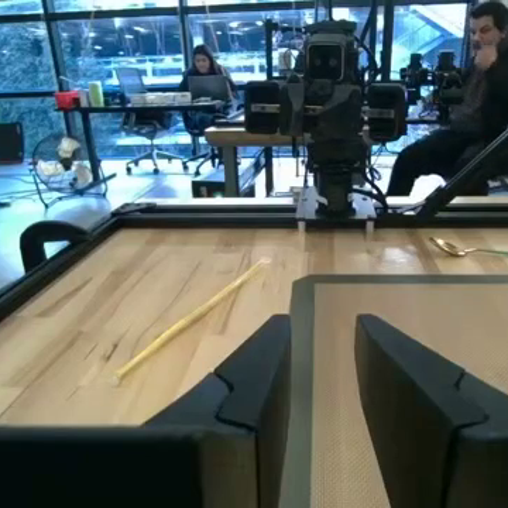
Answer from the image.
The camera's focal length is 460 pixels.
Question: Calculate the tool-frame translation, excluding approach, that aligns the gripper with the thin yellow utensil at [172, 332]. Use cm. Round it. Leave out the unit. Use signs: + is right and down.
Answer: [-13, 17]

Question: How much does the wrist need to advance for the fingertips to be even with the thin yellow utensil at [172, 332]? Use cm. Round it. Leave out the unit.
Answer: 32

